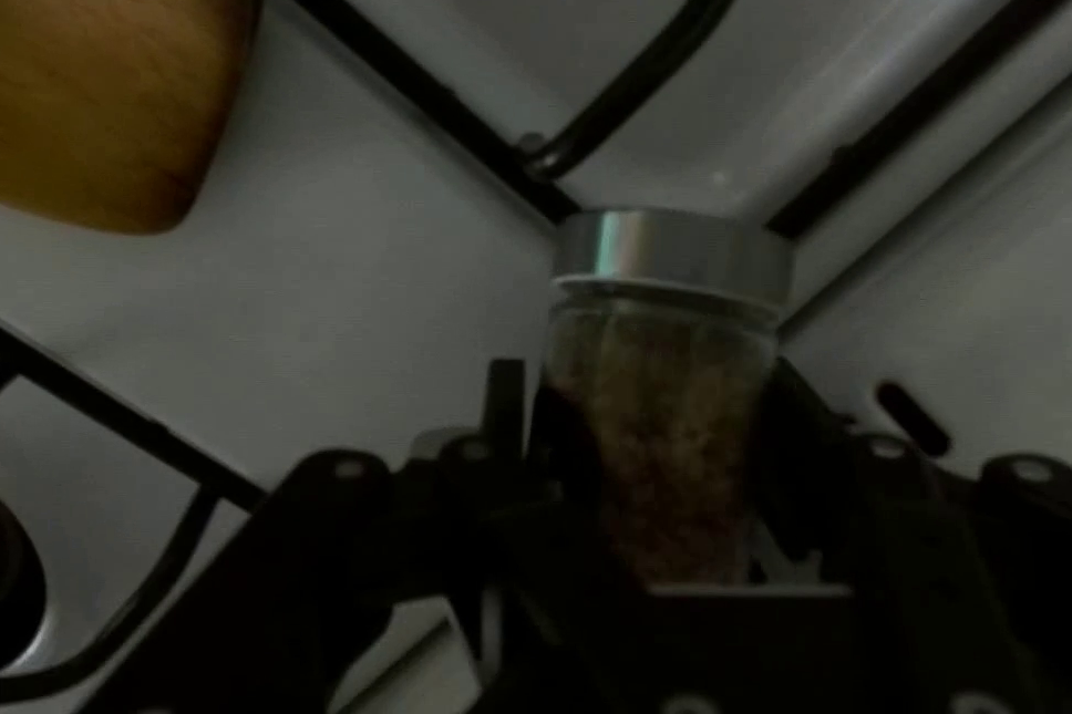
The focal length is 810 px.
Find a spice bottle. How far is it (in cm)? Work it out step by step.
Location: (668, 343)
Endpoints: (541, 376), (756, 411)
Apparent size = √((756 − 541)² + (411 − 376)²) = 218 px
Actual size ≈ 3.8 cm
Depth = focal length × actual size ÷ apparent size = 810 × 3.8 ÷ 218 = 14.1 cm
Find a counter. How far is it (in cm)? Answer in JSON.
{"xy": [301, 299], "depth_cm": 18.3}
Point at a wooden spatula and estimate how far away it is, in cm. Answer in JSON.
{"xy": [23, 71], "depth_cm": 14.9}
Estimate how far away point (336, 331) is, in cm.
18.7
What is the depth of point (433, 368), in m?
0.19
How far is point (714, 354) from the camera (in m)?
0.14
